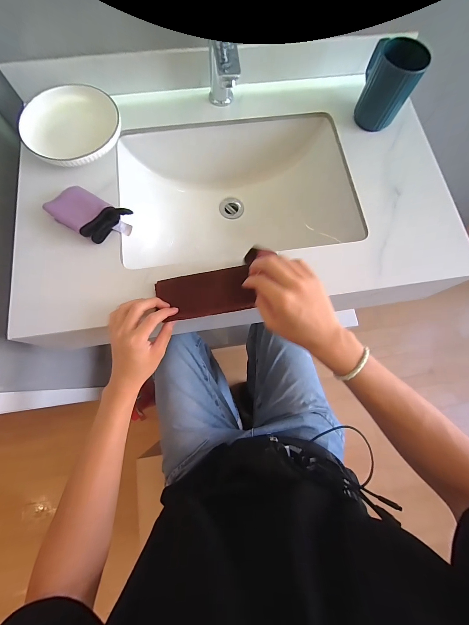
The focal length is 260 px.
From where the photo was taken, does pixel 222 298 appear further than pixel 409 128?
No

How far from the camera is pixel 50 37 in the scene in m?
0.56

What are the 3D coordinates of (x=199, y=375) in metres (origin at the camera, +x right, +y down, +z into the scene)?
(-0.092, 0.165, 0.669)

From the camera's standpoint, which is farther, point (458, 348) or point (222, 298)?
point (458, 348)

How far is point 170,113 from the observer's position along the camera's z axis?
1.746 ft

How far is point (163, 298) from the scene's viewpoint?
1.355 ft

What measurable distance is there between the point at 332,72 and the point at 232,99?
20.8 cm

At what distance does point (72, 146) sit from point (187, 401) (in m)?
0.58

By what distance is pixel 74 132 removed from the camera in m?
0.50

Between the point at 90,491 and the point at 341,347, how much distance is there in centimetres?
37.4

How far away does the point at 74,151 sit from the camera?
0.50 metres

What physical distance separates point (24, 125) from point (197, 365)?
593 millimetres

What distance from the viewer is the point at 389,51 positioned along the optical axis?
42.4cm

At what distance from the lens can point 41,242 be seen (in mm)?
436

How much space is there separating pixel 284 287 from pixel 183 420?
424 millimetres

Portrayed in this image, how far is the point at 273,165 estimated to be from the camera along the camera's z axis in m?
0.60

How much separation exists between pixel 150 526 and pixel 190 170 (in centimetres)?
85.7

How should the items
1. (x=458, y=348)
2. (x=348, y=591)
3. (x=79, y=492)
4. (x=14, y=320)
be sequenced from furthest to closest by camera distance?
(x=458, y=348)
(x=14, y=320)
(x=79, y=492)
(x=348, y=591)

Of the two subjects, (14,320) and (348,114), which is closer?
(14,320)

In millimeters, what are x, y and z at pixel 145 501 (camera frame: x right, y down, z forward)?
(-222, 470, 641)

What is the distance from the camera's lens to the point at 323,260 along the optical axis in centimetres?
46.8

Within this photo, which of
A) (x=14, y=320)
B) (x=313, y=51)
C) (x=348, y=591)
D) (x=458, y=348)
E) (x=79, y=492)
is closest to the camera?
(x=348, y=591)

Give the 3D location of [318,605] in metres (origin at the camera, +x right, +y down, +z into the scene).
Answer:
(0.069, 0.239, 0.209)
